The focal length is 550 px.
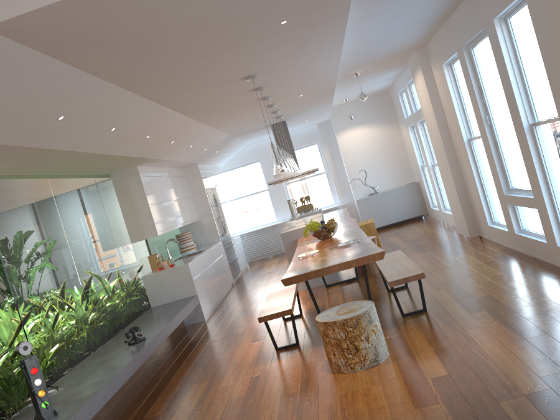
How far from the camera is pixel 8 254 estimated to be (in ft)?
15.2

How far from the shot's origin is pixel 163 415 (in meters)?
4.28

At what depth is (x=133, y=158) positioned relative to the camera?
6.54 metres

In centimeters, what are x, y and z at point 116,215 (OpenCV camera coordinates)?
(-216, 7, 723)

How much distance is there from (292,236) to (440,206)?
3516 mm

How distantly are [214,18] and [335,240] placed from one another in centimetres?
334

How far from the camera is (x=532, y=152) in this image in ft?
16.5

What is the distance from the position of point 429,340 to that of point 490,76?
2.95 metres

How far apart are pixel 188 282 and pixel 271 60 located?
3650 millimetres

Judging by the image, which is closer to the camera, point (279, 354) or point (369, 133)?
point (279, 354)

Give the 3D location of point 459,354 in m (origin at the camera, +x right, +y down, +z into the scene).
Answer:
(1.23, 0.99, 3.81)

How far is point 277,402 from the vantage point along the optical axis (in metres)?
3.89

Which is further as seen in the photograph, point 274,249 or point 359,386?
point 274,249

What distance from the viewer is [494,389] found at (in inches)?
125

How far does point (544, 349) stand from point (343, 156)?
27.6ft

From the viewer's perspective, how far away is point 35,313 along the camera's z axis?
478 cm

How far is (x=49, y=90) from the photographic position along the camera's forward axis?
3.44 metres

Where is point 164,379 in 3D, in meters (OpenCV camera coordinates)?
(-1.11, 1.62, 5.26)

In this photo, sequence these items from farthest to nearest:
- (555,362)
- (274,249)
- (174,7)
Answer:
(274,249) > (555,362) > (174,7)

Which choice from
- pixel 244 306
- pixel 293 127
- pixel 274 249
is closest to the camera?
pixel 244 306

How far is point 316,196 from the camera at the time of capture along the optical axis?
12.4 meters

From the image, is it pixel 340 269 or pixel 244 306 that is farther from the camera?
pixel 244 306

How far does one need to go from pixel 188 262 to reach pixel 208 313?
2.67 ft
